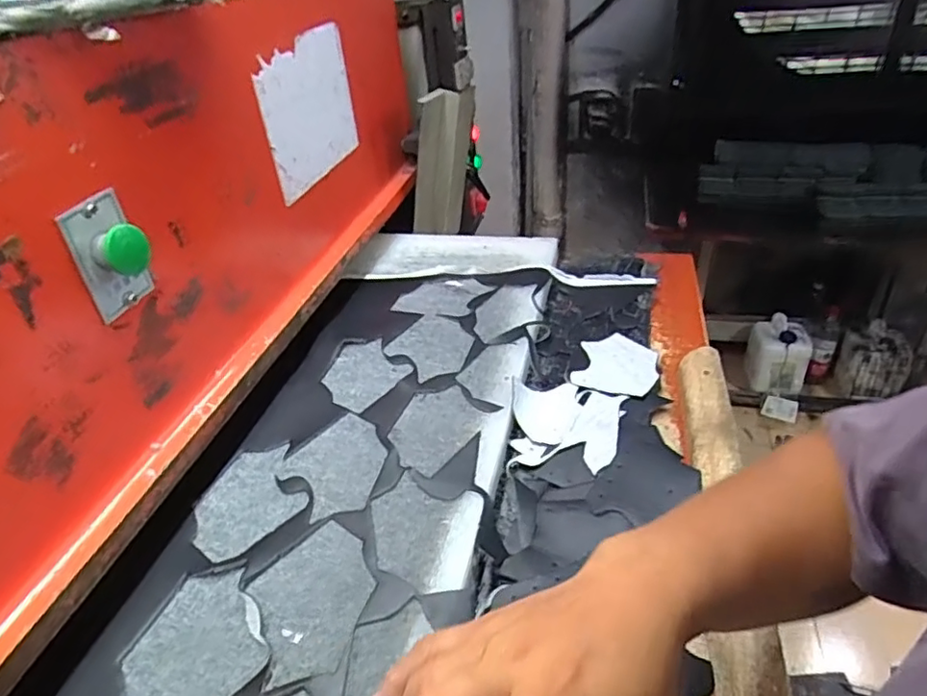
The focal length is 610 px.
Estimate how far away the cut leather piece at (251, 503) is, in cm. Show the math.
Endpoints: (287, 445), (212, 561)
True span ≈ 13.3 cm
Span in pixels = √((287 − 212)² + (561 − 445)²) = 138 px
Distance = focal length × true span / span in pixels = 610 × 13.3 / 138 = 58.8 cm
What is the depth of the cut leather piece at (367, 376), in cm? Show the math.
Endpoints: (321, 381), (413, 368)
True span ≈ 11.2 cm
Span in pixels = √((413 − 321)² + (381 − 368)²) = 93 px
Distance = focal length × true span / span in pixels = 610 × 11.2 / 93 = 73.5 cm
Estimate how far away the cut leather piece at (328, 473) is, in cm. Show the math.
Endpoints: (279, 480), (363, 419)
True span ≈ 10.4 cm
Span in pixels = √((363 − 279)² + (480 − 419)²) = 104 px
Distance = focal length × true span / span in pixels = 610 × 10.4 / 104 = 61.0 cm
